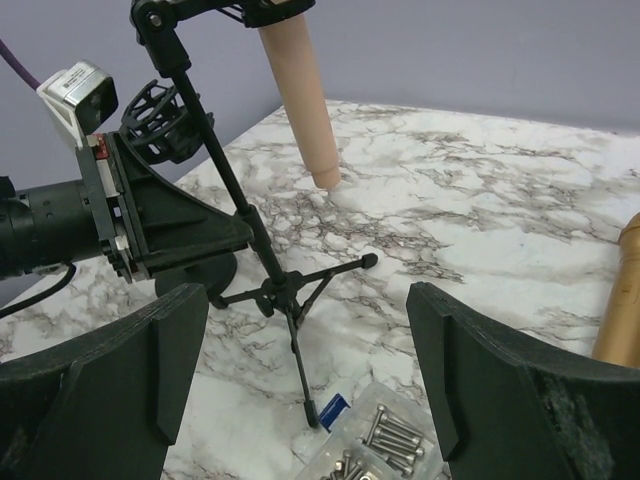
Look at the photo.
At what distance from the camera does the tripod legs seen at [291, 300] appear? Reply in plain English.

The camera sees the tripod legs seen at [291, 300] at a depth of 37.5 centimeters.

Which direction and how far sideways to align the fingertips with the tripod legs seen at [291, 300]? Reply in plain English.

The TCP must translate sideways to align with the tripod legs seen at [291, 300], by 2.3 centimeters left.

